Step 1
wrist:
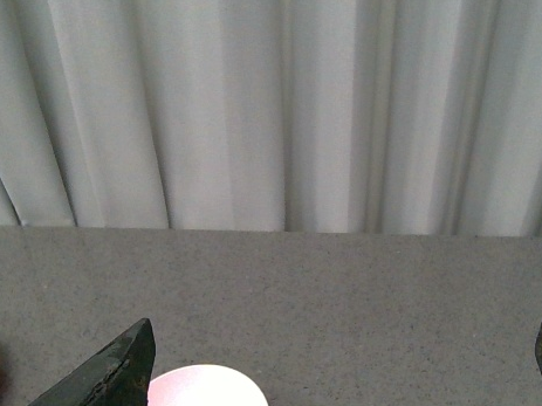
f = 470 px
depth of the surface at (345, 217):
0.68 meters
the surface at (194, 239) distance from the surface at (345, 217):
0.22 meters
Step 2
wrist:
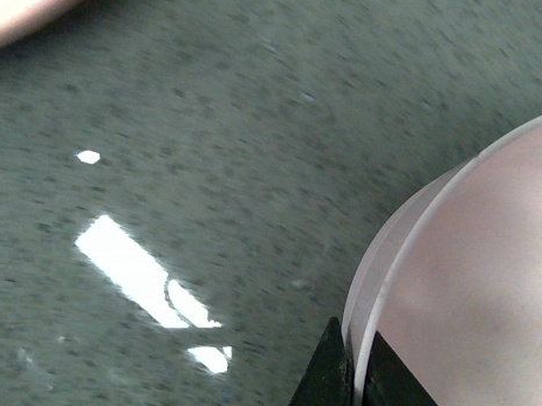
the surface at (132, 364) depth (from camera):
0.16 meters
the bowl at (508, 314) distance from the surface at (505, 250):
0.02 meters
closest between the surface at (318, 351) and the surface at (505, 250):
the surface at (318, 351)
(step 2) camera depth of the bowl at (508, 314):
0.14 meters
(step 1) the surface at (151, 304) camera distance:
0.55 meters
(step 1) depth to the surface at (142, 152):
0.64 meters
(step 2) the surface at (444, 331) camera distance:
0.14 meters
